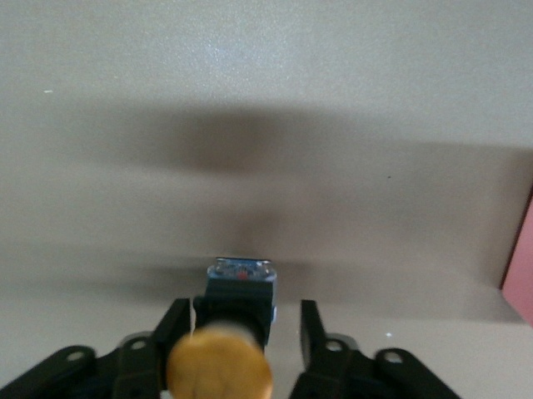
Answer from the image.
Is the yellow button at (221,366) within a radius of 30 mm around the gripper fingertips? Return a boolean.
false
